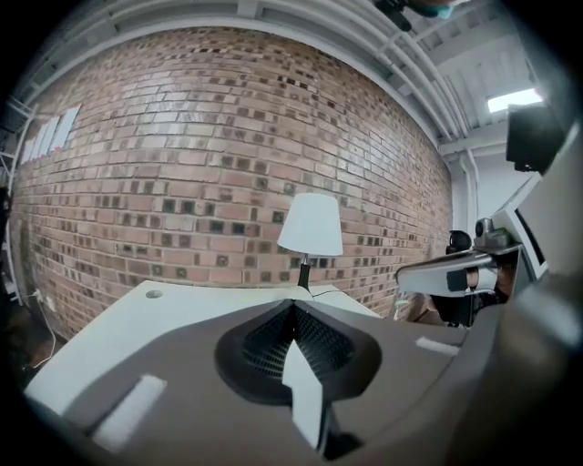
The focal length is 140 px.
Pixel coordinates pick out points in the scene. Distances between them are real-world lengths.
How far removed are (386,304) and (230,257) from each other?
1.095m

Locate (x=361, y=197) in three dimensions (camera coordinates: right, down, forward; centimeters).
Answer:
(35.8, -17.9, 65.7)

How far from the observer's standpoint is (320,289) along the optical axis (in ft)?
1.807

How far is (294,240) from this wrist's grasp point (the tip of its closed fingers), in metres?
0.251

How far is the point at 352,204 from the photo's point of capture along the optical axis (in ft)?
2.090

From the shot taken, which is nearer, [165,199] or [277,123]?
[165,199]

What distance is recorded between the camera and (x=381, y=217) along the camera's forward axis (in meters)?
0.725

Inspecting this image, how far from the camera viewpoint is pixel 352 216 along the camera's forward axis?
64.2 cm

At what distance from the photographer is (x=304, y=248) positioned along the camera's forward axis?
0.344 metres

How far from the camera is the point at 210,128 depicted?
402 mm

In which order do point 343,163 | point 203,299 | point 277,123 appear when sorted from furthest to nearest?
point 343,163 → point 277,123 → point 203,299

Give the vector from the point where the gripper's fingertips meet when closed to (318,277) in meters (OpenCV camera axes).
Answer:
(0.111, 0.149, 0.487)

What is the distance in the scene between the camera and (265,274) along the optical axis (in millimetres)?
513

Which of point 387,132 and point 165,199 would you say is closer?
point 165,199

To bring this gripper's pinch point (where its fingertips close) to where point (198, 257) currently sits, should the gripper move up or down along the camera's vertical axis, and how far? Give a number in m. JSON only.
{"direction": "down", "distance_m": 0.033}

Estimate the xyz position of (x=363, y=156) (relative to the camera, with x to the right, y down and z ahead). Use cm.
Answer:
(39.9, -42.6, 65.6)

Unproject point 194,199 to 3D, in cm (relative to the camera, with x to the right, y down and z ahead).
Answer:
(-33.6, -11.3, 41.0)

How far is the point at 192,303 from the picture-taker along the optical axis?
0.326 m

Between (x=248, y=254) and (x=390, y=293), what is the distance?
1021mm

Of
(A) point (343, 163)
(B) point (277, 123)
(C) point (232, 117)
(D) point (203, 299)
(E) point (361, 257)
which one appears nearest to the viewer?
(D) point (203, 299)

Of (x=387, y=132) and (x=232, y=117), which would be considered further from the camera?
(x=387, y=132)

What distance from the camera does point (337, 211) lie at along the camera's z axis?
39.8 centimetres

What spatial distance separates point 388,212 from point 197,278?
3.409ft

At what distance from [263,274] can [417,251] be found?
1295 millimetres

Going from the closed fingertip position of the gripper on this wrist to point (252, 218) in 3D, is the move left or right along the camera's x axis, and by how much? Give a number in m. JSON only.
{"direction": "left", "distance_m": 0.150}

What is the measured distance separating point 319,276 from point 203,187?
58.7 cm

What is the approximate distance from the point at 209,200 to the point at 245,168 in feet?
0.560
